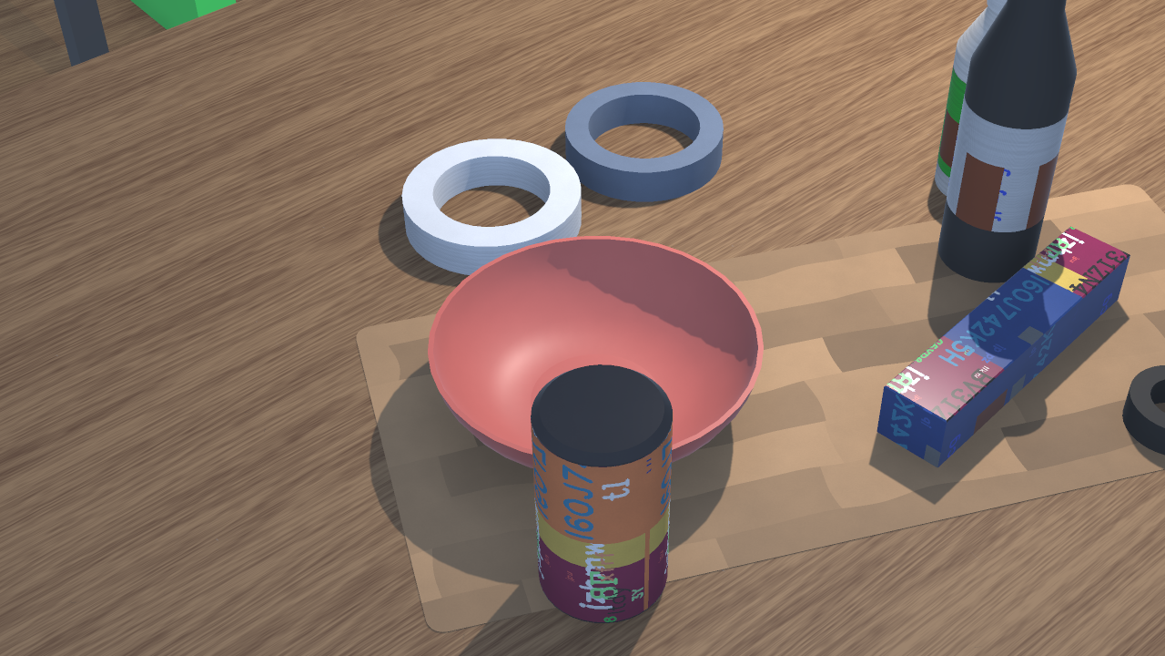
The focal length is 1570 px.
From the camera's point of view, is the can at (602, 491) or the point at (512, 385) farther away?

The point at (512, 385) lies farther out.

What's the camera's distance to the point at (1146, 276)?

Its depth is about 98.1 centimetres.

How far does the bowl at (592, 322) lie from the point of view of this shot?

Depth: 94.1 centimetres.

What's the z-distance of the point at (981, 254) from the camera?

The camera is 96.6 centimetres from the point at (981, 254).

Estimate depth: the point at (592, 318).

Approximately 94.2 centimetres.

